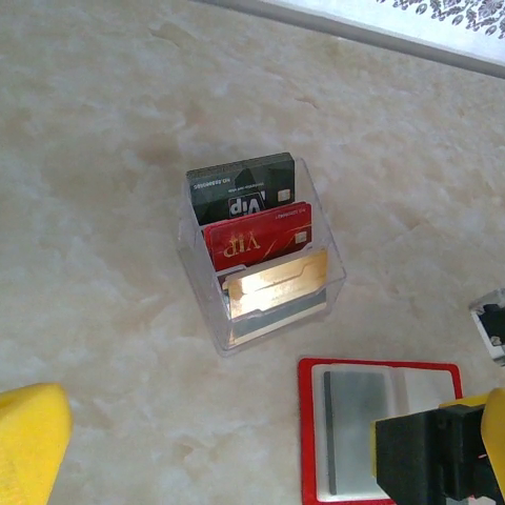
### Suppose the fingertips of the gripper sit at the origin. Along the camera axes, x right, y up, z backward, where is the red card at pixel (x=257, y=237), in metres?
[-0.012, 0.048, -0.211]

